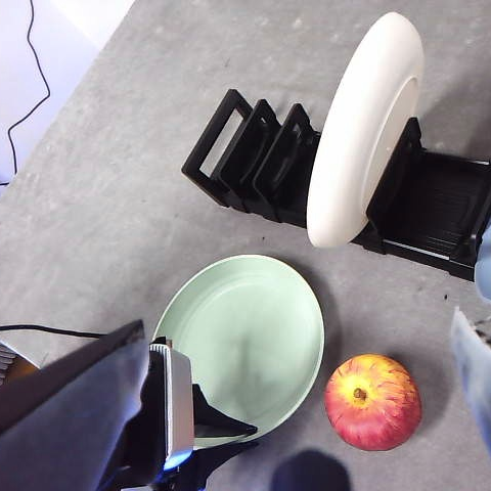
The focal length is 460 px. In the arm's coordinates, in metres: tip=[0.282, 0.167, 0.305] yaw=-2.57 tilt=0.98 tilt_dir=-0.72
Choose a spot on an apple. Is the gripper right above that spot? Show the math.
Apple: pixel (372, 402)
Where the gripper would land: (440, 457)
Error right in the image ≈ -0.036 m
Error up in the image ≈ 0.033 m
Image right, in the arm's axes = (cos(yaw), sin(yaw)) = (cos(-2.57), sin(-2.57)) = (-0.841, -0.541)
Image up, in the arm's axes = (-sin(yaw), cos(yaw)) = (0.541, -0.841)
Move = error right × image right + error up × image up = -0.036 × (-0.841, -0.541) + 0.033 × (0.541, -0.841) = (0.048, -0.008) m
New position = tip + move = (0.282, 0.167) + (0.048, -0.008) = (0.330, 0.159) m
Distance to move = √(0.048² + (-0.008)²) = 0.049 m
Lined up (within 0.02 m)? 0.049 ≥ 0.02, so no
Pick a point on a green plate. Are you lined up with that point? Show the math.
Green plate: pixel (244, 332)
Where the gripper would land: (440, 457)
Error right in the image ≈ -0.178 m
Error up in the image ≈ 0.123 m
Image right, in the arm's axes = (cos(yaw), sin(yaw)) = (cos(-2.57), sin(-2.57)) = (-0.841, -0.541)
Image up, in the arm's axes = (-sin(yaw), cos(yaw)) = (0.541, -0.841)
Move = error right × image right + error up × image up = -0.178 × (-0.841, -0.541) + 0.123 × (0.541, -0.841) = (0.216, -0.007) m
New position = tip + move = (0.282, 0.167) + (0.216, -0.007) = (0.498, 0.160) m
Distance to move = √(0.216² + (-0.007)²) = 0.216 m
Lined up (within 0.02 m)? 0.216 ≥ 0.02, so no
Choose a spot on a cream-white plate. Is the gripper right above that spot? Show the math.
Cream-white plate: pixel (362, 128)
Where the gripper would land: (440, 457)
Error right in the image ≈ 0.001 m
Error up in the image ≈ 0.181 m
Image right, in the arm's axes = (cos(yaw), sin(yaw)) = (cos(-2.57), sin(-2.57)) = (-0.841, -0.541)
Image up, in the arm's axes = (-sin(yaw), cos(yaw)) = (0.541, -0.841)
Move = error right × image right + error up × image up = 0.001 × (-0.841, -0.541) + 0.181 × (0.541, -0.841) = (0.097, -0.153) m
New position = tip + move = (0.282, 0.167) + (0.097, -0.153) = (0.379, 0.014) m
Distance to move = √(0.097² + (-0.153)²) = 0.181 m
Lined up (within 0.02 m)? 0.181 ≥ 0.02, so no
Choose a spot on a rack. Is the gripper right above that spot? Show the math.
Rack: pixel (439, 210)
Where the gripper would land: (440, 457)
Error right in the image ≈ 0.034 m
Error up in the image ≈ 0.214 m
Image right, in the arm's axes = (cos(yaw), sin(yaw)) = (cos(-2.57), sin(-2.57)) = (-0.841, -0.541)
Image up, in the arm's axes = (-sin(yaw), cos(yaw)) = (0.541, -0.841)
Move = error right × image right + error up × image up = 0.034 × (-0.841, -0.541) + 0.214 × (0.541, -0.841) = (0.087, -0.198) m
New position = tip + move = (0.282, 0.167) + (0.087, -0.198) = (0.369, -0.031) m
Distance to move = √(0.087² + (-0.198)²) = 0.216 m
Lined up (within 0.02 m)? 0.216 ≥ 0.02, so no
